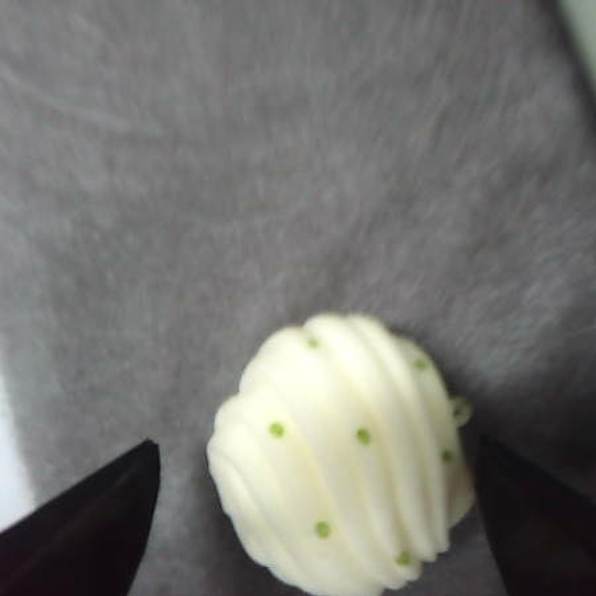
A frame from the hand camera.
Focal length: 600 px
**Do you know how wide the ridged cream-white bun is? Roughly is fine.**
roughly 0.05 metres

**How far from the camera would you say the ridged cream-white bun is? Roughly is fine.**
roughly 0.11 metres

